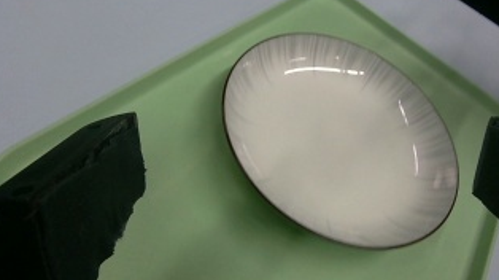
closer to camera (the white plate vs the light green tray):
the light green tray
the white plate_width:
0.179 m
